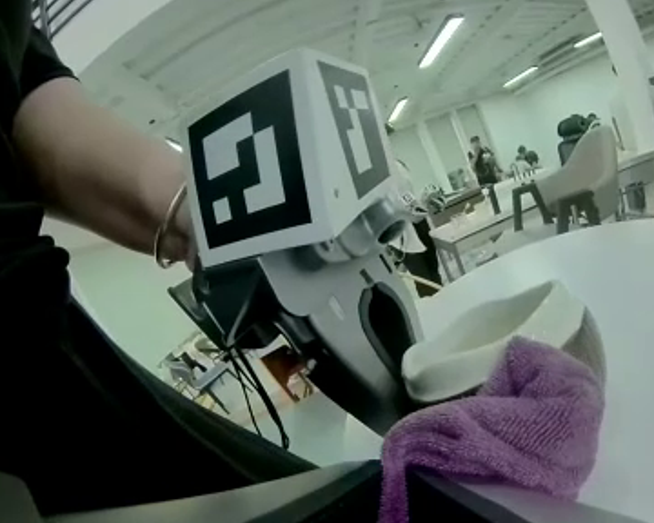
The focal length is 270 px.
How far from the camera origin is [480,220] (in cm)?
146.4

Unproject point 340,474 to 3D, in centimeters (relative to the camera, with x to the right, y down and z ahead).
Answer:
(0.1, 7.2, 7.7)

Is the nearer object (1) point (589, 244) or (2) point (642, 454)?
(2) point (642, 454)

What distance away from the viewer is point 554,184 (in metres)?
0.935

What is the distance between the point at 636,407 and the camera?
0.266 feet

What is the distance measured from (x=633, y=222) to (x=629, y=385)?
12.51 inches

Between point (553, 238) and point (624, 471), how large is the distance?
1.256 ft

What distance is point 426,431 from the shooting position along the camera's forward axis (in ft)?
0.273

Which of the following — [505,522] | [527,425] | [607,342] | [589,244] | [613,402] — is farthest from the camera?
[589,244]

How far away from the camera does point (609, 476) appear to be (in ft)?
0.206

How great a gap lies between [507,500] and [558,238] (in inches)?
17.14

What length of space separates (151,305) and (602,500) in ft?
16.798

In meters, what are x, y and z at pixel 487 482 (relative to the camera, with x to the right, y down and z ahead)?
(0.050, 0.072, 0.061)

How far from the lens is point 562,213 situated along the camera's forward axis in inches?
25.58

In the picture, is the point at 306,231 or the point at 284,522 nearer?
the point at 284,522

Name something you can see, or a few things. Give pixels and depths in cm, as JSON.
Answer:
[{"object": "purple cloth", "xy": [496, 422], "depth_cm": 7.4}]

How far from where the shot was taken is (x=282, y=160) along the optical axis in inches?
3.93

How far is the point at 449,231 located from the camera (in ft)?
5.262
